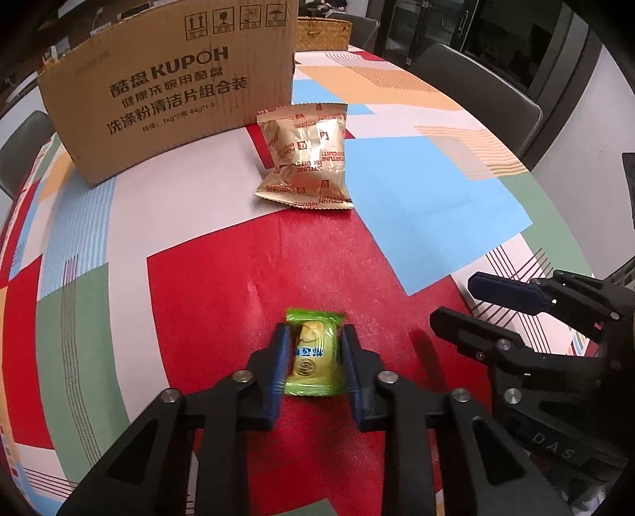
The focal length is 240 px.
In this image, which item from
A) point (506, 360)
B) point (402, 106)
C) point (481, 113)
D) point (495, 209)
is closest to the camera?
point (506, 360)

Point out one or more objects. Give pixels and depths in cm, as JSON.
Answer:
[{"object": "gold biscuit packet", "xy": [308, 155], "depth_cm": 14.6}, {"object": "brown cardboard box", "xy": [167, 87], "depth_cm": 13.2}]

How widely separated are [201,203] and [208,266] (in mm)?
55

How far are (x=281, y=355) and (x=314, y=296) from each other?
0.165ft

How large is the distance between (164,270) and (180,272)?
13mm

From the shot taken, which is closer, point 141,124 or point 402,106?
point 141,124

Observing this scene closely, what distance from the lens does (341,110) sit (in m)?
0.153

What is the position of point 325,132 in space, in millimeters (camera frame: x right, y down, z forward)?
(7, -95, 150)

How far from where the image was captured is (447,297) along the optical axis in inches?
5.74

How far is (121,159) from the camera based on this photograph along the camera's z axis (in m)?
0.163

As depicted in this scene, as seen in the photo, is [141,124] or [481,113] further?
[481,113]

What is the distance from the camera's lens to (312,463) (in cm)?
9.7

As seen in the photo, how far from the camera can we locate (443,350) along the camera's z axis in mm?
130

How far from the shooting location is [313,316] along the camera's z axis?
0.121 meters

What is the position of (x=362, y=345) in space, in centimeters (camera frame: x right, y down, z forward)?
(2.6, 4.2, 12.9)

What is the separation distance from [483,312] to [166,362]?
20.7 centimetres

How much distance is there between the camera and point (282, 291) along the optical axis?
139 millimetres

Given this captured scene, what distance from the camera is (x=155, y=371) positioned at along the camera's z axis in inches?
4.28
